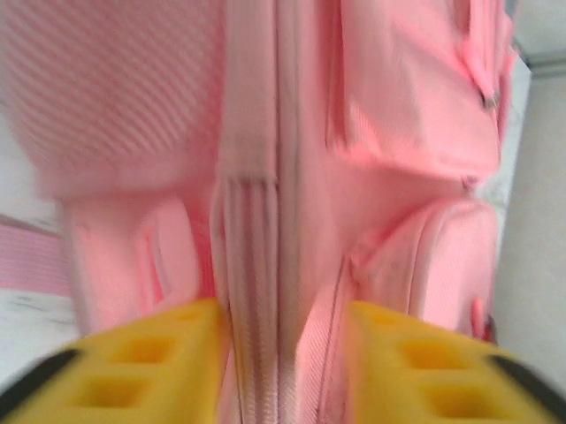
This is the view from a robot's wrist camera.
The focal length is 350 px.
Input: Forward distance along the gripper's axis, fingertips to the pink strap at (32,264) in cm? A rough figure will do.
Output: 4 cm
Input: Should the jaws be shifted right to match up with the pink strap at (32,264)?
Output: no
